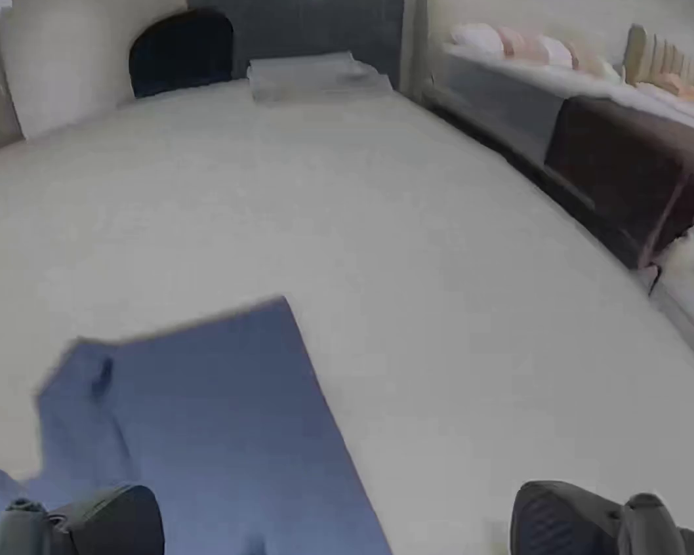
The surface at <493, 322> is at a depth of twenty-six centimetres.
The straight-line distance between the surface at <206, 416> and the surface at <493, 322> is twenty centimetres.
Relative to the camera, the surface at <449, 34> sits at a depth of two hundred fifteen centimetres.
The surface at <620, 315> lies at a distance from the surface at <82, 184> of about sixty-nine centimetres.
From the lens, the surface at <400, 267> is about thirty centimetres away.
